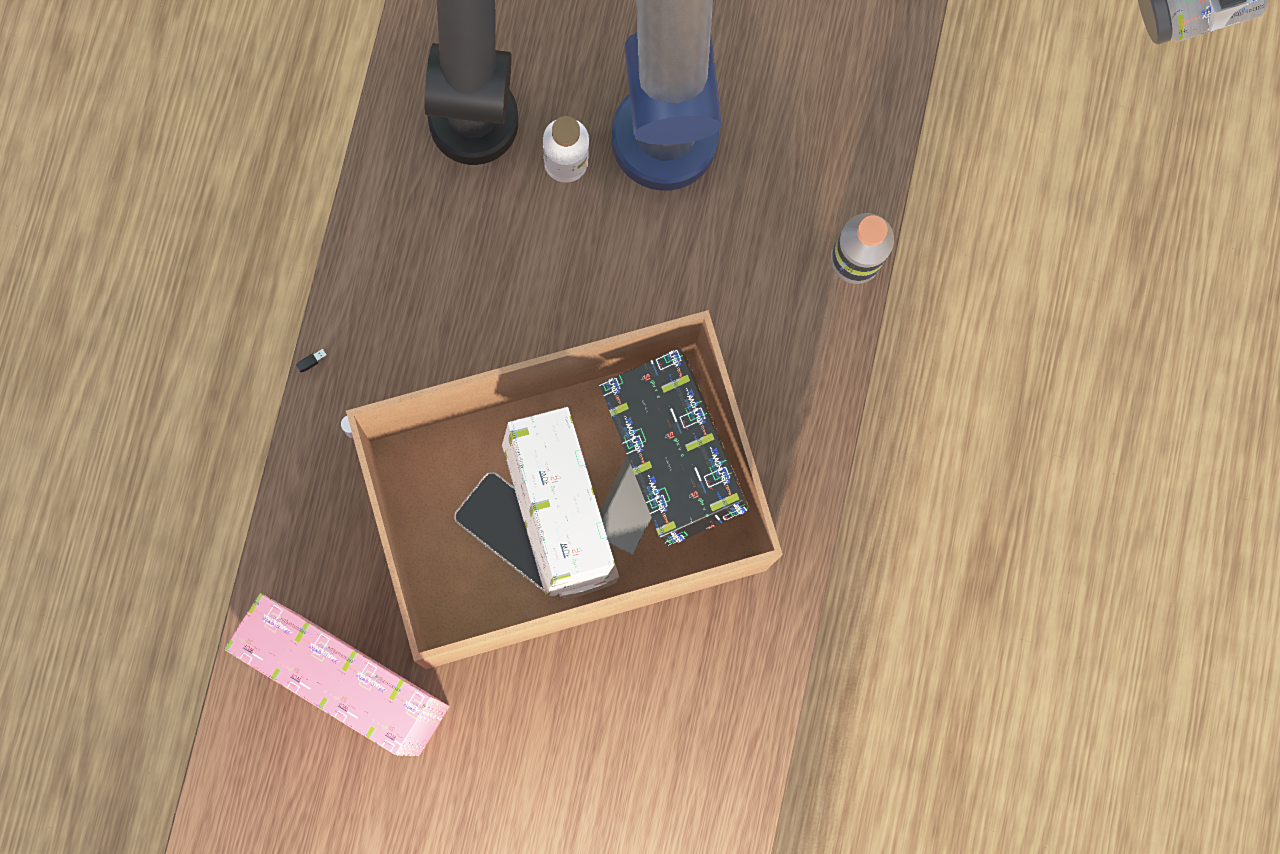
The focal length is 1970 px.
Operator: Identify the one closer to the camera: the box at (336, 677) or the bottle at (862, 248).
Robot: The box.
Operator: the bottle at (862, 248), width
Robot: 6 cm.
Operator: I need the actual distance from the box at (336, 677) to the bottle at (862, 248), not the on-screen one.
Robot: 72 cm.
